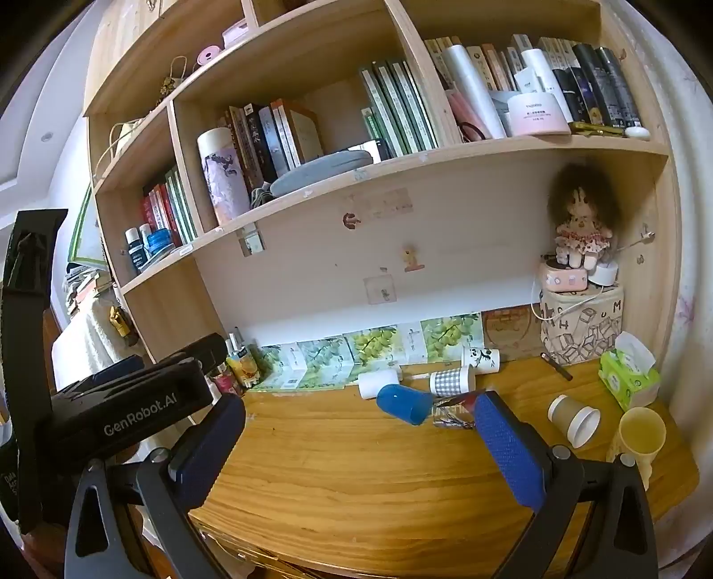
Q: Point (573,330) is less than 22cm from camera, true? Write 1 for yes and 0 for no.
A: 0
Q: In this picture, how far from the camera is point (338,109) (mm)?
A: Approx. 497mm.
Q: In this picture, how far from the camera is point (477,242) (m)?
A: Approx. 0.567m.
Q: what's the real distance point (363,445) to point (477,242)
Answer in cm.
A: Approx. 49.7cm.
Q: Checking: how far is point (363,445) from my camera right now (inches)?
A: Approx. 19.5in.
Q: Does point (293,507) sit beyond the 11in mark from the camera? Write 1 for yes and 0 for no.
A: 1
